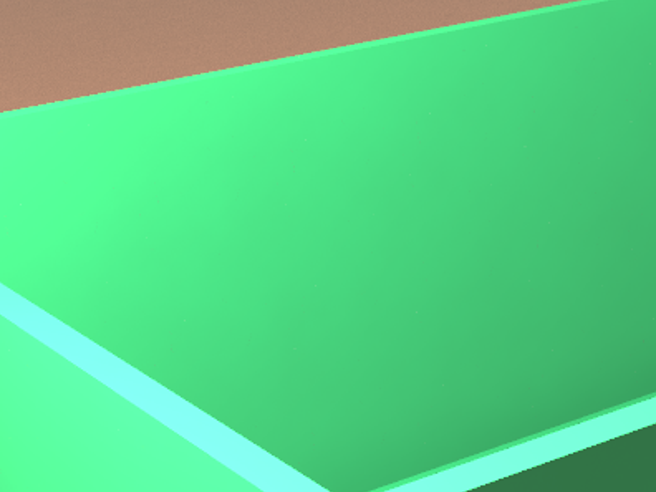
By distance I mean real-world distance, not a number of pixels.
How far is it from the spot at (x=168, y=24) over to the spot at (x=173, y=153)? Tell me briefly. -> They're about 1354 mm apart.
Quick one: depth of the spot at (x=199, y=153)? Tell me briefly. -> 761 mm or so.
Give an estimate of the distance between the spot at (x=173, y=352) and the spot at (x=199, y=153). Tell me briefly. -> 89 mm
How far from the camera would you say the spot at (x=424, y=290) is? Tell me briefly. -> Looks like 846 mm.
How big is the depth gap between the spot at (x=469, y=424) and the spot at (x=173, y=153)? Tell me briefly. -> The spot at (x=469, y=424) is farther by 127 mm.
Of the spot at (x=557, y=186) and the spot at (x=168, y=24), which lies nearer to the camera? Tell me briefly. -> The spot at (x=557, y=186) sits closer.
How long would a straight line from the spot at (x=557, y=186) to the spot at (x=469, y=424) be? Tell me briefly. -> About 127 mm.
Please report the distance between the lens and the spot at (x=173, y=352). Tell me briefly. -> About 777 mm from the camera.
